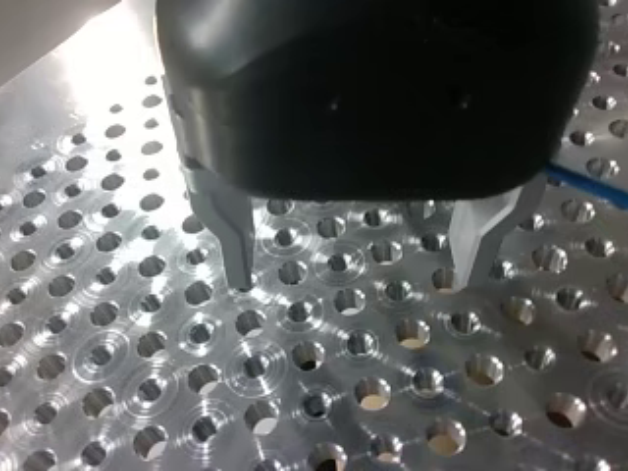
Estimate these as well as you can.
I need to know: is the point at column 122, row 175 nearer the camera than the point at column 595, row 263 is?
no
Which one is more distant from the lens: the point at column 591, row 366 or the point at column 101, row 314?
the point at column 101, row 314
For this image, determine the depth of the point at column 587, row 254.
166 millimetres
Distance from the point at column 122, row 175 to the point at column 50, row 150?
37 millimetres
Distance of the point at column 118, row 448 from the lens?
149 millimetres
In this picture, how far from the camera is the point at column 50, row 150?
229 millimetres
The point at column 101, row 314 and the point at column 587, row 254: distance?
141 millimetres
